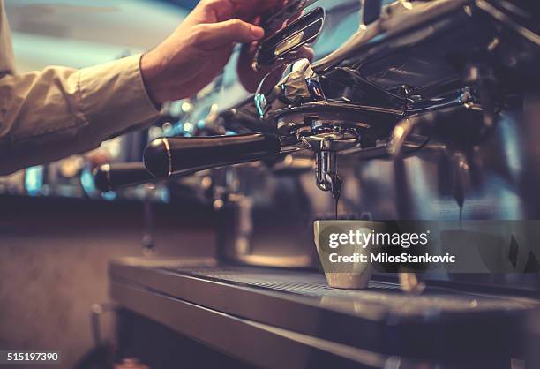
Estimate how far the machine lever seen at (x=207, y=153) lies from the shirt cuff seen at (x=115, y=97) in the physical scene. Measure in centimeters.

22.6

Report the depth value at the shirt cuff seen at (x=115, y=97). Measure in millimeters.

884

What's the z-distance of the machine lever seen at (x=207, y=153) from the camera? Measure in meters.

0.707

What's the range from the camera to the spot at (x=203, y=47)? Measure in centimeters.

83.3

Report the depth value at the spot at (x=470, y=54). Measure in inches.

24.7

